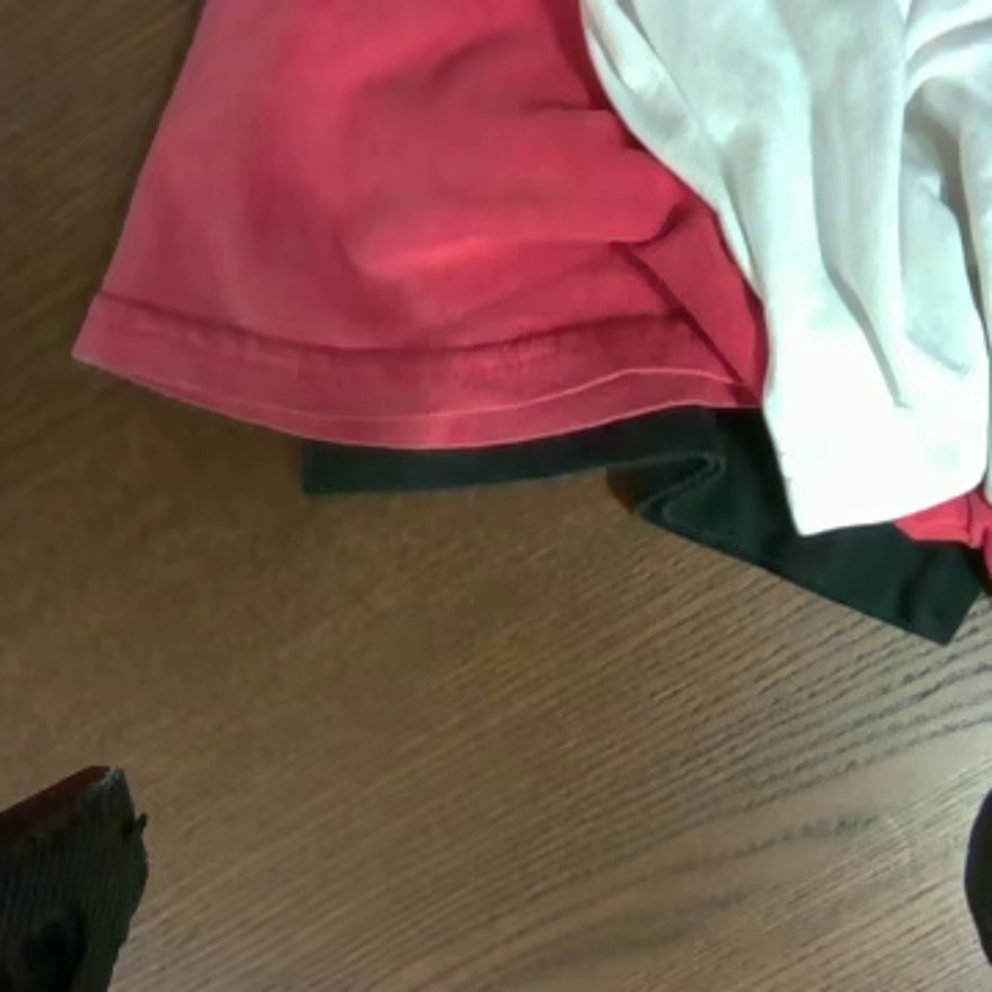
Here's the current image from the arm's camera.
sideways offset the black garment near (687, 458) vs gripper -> It comes to 2.8 cm to the right.
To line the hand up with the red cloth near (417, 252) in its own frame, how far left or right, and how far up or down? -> Go 3.0 cm to the left and 3.8 cm up.
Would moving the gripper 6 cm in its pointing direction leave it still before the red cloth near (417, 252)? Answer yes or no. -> yes
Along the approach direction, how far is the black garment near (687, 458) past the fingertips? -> Close to 10.7 cm.
